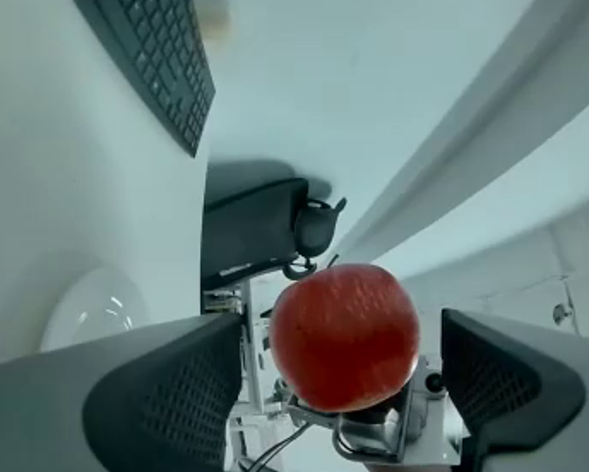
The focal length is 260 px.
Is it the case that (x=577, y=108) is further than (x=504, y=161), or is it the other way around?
(x=504, y=161)

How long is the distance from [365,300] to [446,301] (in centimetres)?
387.5

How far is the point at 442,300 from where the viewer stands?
130.31 inches

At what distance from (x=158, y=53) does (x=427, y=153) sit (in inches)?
29.38

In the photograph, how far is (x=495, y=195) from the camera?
27.14 inches

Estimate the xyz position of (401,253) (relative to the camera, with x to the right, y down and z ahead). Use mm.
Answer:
(623, 120, 1450)

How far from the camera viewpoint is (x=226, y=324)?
0.269 ft

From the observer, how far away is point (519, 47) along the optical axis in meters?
0.313

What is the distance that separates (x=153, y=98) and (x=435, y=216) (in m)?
0.923

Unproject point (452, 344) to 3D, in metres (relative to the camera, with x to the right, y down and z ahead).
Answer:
(0.049, 0.038, 0.073)

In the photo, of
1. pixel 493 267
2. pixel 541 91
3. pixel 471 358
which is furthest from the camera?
pixel 493 267

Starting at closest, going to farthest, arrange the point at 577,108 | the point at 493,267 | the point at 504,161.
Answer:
the point at 577,108, the point at 504,161, the point at 493,267

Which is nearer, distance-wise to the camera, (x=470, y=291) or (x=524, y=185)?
(x=524, y=185)

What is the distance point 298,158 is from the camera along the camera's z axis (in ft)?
2.306

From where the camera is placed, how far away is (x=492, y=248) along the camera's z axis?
91.83 inches

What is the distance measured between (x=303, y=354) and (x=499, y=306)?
125.66 inches

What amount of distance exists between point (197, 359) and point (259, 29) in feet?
1.468

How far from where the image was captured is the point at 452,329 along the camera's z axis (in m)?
0.072

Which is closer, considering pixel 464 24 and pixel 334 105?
pixel 464 24

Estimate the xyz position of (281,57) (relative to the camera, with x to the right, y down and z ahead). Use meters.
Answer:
(-0.034, -0.309, 0.392)

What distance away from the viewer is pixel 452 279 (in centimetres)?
304.9

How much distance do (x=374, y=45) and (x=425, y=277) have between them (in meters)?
3.936

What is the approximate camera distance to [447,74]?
0.410 meters
